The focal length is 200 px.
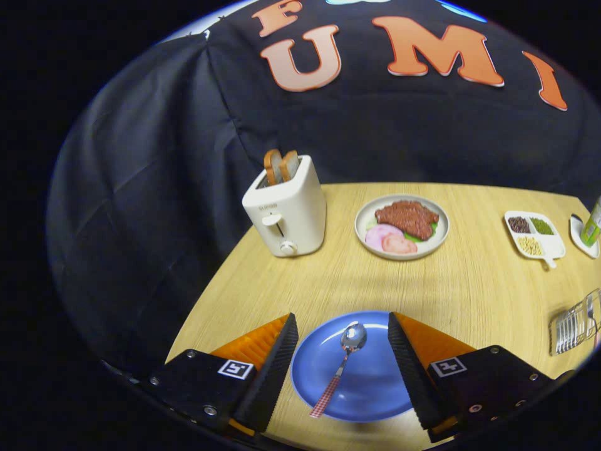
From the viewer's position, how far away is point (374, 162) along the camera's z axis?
2.036ft

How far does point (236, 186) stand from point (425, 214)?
747 millimetres

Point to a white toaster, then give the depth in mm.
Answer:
[286, 210], 351 mm

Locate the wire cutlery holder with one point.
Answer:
(575, 326)

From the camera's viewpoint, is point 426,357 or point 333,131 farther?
point 333,131

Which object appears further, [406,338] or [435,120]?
[435,120]

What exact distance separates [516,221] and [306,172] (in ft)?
1.618

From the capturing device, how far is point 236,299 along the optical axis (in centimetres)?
38.4

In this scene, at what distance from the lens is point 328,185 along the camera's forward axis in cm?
67.2

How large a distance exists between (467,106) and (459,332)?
61.1cm

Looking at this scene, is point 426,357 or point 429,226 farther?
point 429,226

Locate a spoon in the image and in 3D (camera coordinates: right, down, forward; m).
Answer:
(340, 363), at (0.042, 0.211, 0.211)

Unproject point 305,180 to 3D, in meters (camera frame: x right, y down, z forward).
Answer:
(0.006, -0.095, 0.368)

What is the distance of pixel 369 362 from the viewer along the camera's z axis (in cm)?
20.0

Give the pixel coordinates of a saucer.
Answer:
(577,233)

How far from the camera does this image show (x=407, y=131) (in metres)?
0.482

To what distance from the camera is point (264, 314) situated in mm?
333

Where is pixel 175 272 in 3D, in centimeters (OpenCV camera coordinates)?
(-52.5, 20.7, 70.9)

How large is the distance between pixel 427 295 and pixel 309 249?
24.7cm

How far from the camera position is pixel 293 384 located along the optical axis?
0.612 feet

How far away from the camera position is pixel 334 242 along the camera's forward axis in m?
0.440

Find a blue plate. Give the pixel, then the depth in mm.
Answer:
[369, 382], 174 mm
